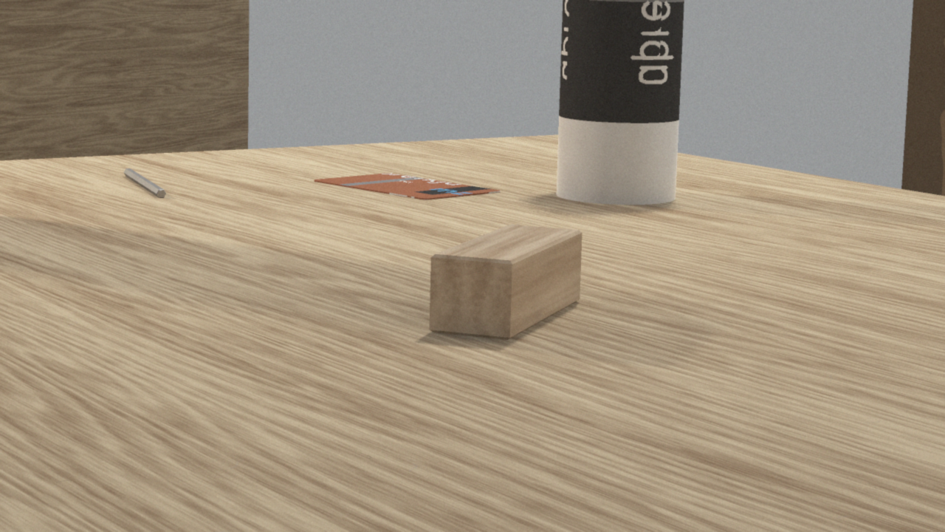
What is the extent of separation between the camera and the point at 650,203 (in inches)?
39.09

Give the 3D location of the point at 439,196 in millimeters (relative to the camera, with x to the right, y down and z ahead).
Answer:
(-16, -34, 996)

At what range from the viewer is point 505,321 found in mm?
657

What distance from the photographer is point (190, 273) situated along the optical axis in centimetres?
76.7

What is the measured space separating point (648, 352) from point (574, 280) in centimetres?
8.1

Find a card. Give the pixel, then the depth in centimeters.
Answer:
(407,186), 102.9 centimeters

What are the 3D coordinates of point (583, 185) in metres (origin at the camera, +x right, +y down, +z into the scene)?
(0.055, -0.039, 0.993)

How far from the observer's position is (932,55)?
4032 millimetres

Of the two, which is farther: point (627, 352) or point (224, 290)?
point (224, 290)

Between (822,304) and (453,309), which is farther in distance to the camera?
(822,304)

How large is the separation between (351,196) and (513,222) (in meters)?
0.107

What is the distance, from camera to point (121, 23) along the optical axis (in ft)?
18.302

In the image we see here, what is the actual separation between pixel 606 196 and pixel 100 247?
0.908ft

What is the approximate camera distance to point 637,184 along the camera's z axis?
0.988 m

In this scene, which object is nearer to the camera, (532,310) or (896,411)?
(896,411)

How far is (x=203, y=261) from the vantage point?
794 millimetres

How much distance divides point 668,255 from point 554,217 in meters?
0.110

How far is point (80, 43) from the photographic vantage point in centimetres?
542.2
